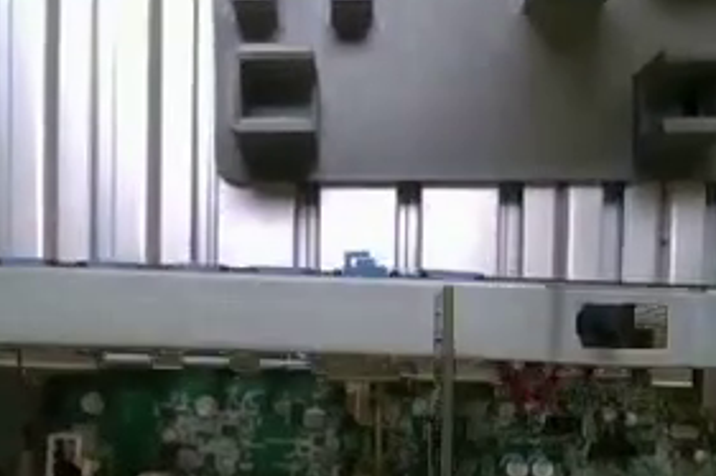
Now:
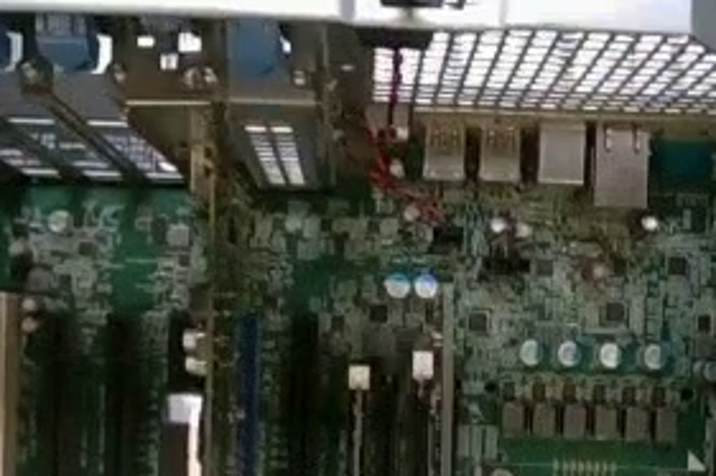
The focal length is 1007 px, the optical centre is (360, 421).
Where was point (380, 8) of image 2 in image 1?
[582, 349]
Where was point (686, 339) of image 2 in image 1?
out of view
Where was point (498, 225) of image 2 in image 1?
[608, 413]
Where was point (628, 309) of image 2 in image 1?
out of view
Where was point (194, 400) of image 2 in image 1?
out of view
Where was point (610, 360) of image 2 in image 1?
out of view
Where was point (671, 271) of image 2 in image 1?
out of view
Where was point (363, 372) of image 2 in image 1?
out of view
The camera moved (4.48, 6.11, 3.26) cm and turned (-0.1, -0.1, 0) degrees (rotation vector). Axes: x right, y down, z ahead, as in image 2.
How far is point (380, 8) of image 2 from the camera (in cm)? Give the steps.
Match in image 1: (582, 349)
Lens distortion: small
Corrected for the turn = (582, 349) rotated by (0.1, 0.1, 0) degrees = (584, 347)
Parallax in y = 347 - 8 = 339 px
Pixels from centre = 347 - 421 = -74 px
Depth = (focal length · move down - pixels from centre · move ahead) / parallax = (1007 · 6.11 - (-74) · 3.26) / 339 = (6152.77 - (-241.24)) / 339 = 6394.01 / 339 = 18.9 cm
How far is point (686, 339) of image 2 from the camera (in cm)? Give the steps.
Match in image 1: out of view, so can't triangulate
Estimated depth ≈ 34.0 cm
